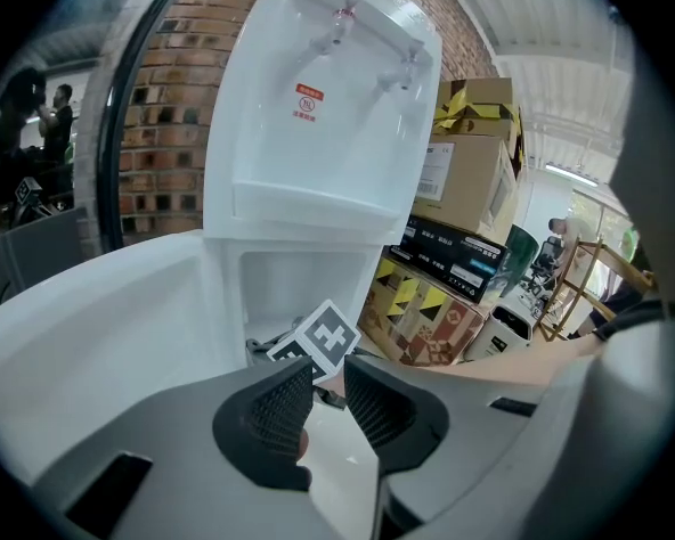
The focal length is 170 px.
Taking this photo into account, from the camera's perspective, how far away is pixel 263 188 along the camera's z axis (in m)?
0.14

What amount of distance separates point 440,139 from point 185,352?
647 mm

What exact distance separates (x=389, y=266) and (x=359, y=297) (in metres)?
0.18

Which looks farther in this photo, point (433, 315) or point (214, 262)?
point (433, 315)

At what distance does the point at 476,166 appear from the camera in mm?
280

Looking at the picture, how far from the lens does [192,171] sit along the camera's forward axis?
0.33 meters

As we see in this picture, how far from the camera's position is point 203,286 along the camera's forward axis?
161 mm

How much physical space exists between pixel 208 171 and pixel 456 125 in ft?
1.73

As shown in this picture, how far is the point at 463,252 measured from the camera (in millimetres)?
384

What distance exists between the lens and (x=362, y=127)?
0.19 meters

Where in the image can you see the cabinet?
[299, 276]

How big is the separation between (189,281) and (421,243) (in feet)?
1.74

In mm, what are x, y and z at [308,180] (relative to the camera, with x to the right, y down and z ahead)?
(-35, -111, 195)

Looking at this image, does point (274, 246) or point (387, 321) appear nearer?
point (274, 246)

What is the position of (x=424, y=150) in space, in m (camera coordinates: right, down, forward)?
(0.143, -0.192, 0.228)

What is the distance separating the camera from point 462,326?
348 millimetres

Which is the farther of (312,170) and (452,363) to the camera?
(452,363)

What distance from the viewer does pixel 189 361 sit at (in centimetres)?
17.6
